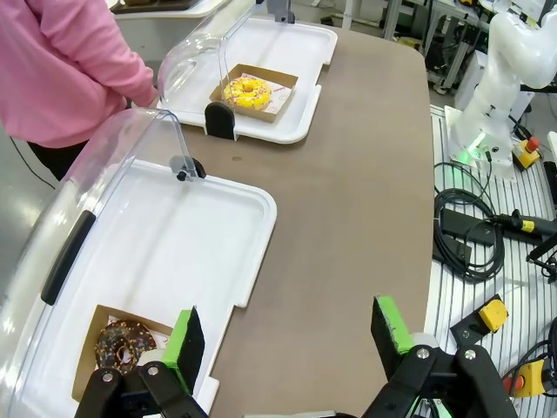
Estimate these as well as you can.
> Depth estimate for the yellow donut at [246, 91], please.
A. 60 cm B. 164 cm C. 99 cm
A. 60 cm
> Does the width of the yellow donut at [246, 91] exceed 20 cm?
A. No B. Yes
A. No
> Checking: how far is the sprinkled dark donut at [124, 340] from my camera right now?
A. 21 cm B. 13 cm C. 34 cm D. 8 cm
C. 34 cm
